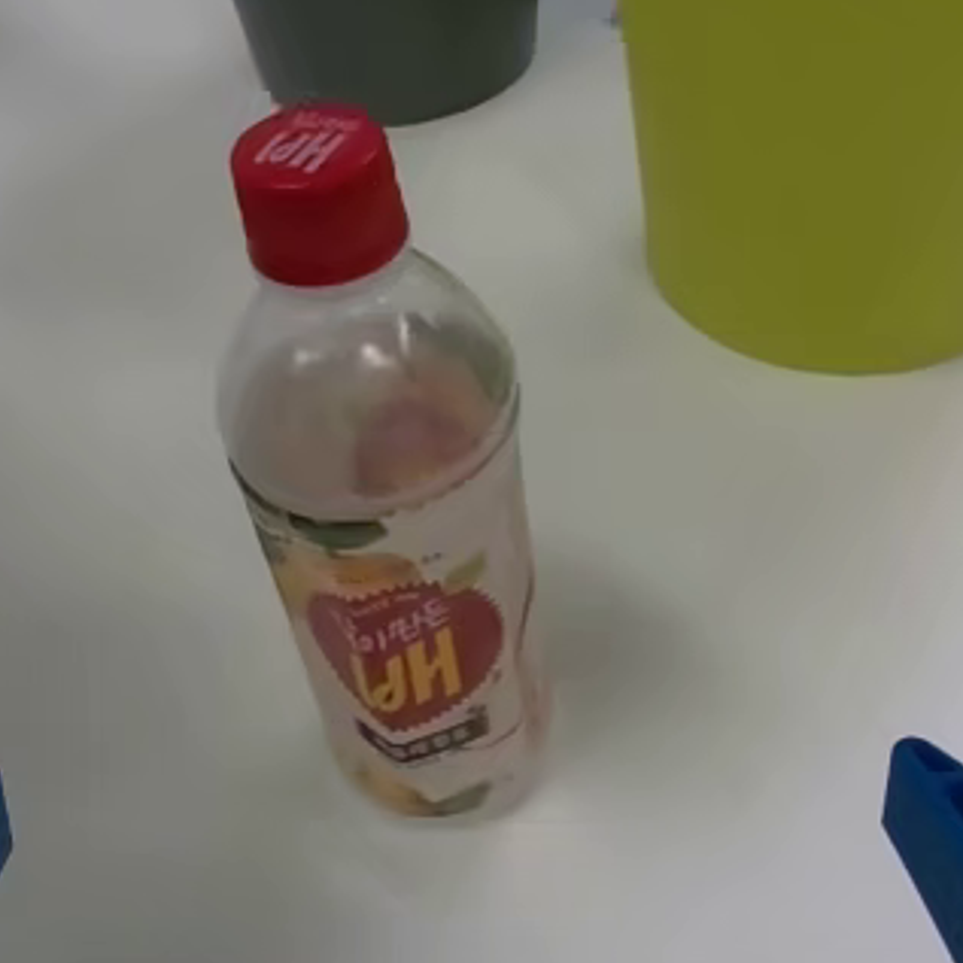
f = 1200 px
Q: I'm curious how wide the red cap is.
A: About 2.9 centimetres.
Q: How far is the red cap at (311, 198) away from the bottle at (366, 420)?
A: About 4.8 centimetres.
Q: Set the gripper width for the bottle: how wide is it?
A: About 6.2 centimetres.
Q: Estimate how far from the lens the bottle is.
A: About 24.2 centimetres.
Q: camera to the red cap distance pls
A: About 21.5 centimetres.
